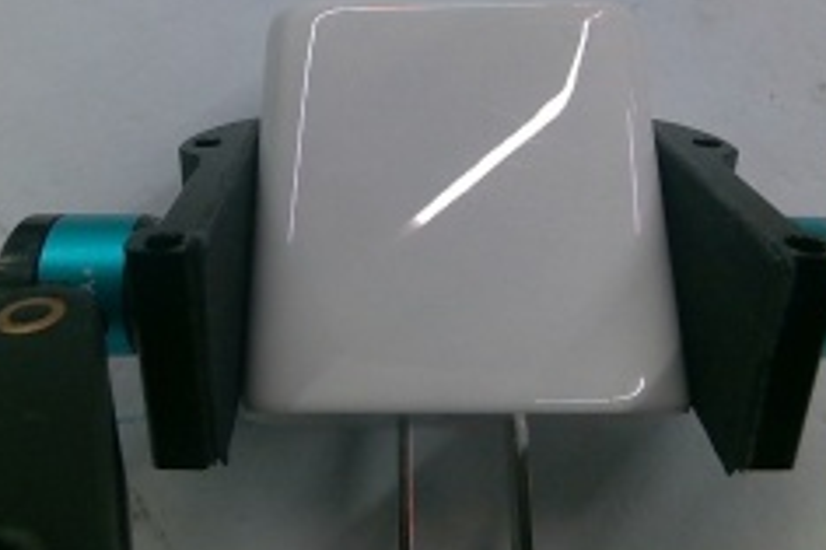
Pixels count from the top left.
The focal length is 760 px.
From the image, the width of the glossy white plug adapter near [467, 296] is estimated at 4.1 cm.
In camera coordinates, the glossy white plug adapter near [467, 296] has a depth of 7.3 cm.
